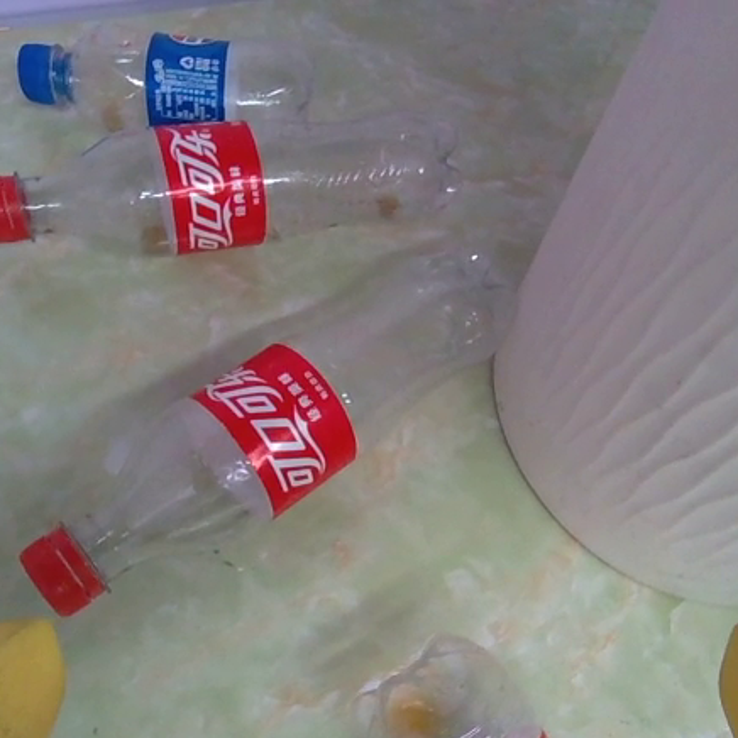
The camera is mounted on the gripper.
Aim at the blue-capped bottle near (x=129, y=80) image vertical direction:
Up
Aim at the blue cap near (x=34, y=58) image vertical direction:
Up
the blue-capped bottle near (x=129, y=80) depth along approach from fingertips:
33 cm
fingertip-to-blue-capped bottle near (x=129, y=80) lateral offset:
Left: 14 cm
lateral correction for the blue cap near (x=34, y=58):
Left
